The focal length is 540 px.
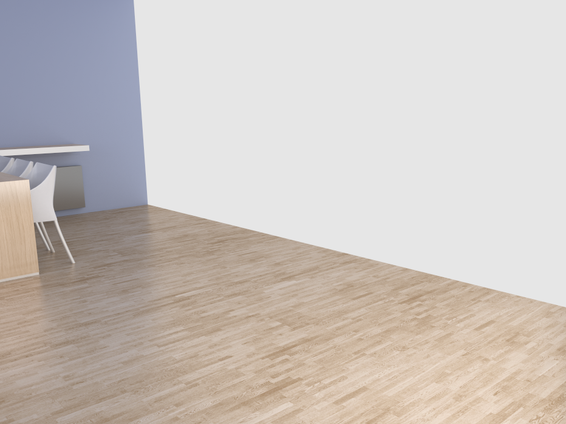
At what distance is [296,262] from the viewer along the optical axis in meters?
4.22

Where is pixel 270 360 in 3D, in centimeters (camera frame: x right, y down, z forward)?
(-6, 71, 257)

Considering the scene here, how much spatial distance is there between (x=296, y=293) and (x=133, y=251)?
182 cm

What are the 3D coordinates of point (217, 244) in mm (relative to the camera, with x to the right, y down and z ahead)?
(-596, 292, 4889)

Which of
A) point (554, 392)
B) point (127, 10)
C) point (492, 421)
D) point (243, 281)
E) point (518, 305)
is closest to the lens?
point (492, 421)

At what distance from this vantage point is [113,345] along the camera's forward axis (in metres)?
2.78

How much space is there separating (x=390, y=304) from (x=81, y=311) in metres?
1.87

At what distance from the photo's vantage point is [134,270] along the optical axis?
13.5ft

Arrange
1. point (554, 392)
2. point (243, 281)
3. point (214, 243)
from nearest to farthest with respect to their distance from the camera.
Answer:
point (554, 392)
point (243, 281)
point (214, 243)

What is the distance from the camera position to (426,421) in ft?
6.66

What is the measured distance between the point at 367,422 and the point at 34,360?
1.64 metres

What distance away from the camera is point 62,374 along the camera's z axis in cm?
248

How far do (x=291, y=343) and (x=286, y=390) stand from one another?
19.0 inches

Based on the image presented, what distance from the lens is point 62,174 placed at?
6300 millimetres

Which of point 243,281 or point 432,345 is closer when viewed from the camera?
point 432,345

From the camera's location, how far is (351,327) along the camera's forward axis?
9.64 feet

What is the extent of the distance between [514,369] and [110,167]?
5524mm

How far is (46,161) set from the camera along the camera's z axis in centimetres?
624

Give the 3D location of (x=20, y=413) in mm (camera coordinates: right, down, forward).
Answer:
(-1047, 806, 2166)

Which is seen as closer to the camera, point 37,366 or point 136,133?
point 37,366

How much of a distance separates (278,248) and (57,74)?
11.5 ft

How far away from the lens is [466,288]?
11.6 ft

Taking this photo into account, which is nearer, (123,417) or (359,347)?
(123,417)
